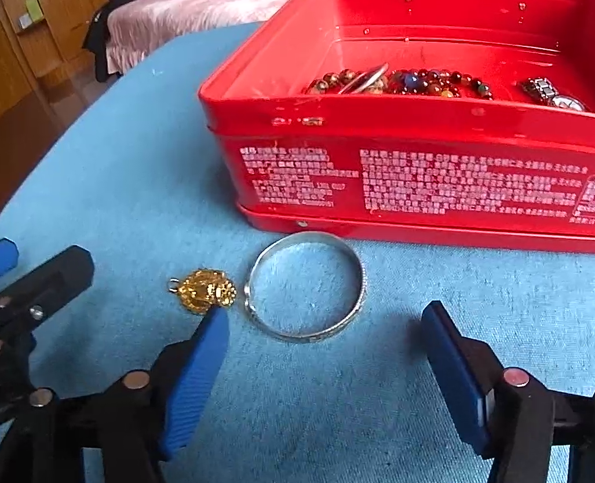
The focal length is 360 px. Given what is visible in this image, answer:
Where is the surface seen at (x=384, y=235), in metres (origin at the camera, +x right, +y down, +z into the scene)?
(0.034, -0.002, 0.139)

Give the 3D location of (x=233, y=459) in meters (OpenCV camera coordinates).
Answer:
(-0.023, 0.073, 0.102)

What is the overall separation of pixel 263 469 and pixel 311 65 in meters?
0.232

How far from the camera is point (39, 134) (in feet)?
6.049

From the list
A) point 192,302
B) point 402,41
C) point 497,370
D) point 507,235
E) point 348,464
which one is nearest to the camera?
point 497,370

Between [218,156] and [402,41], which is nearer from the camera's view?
[218,156]

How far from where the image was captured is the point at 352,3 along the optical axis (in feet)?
0.822

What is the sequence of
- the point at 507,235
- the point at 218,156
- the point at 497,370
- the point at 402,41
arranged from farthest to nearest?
the point at 402,41 > the point at 218,156 > the point at 507,235 > the point at 497,370

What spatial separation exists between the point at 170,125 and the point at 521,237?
234 mm

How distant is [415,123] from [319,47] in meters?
0.176

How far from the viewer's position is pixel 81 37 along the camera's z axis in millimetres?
2155

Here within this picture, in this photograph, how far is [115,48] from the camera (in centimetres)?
130.0

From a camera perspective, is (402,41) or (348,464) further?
(402,41)

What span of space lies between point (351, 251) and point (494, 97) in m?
0.149

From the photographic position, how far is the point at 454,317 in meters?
0.117

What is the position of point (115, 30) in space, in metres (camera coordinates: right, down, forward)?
(-0.816, -0.888, 1.204)

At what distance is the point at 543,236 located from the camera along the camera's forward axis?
0.113m

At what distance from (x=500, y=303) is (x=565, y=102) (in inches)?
5.86

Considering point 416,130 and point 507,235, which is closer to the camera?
point 416,130

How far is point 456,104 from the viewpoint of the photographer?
0.086 m

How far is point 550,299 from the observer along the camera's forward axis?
11.0 cm

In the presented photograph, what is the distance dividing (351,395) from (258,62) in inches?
5.78

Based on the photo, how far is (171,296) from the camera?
0.148 metres
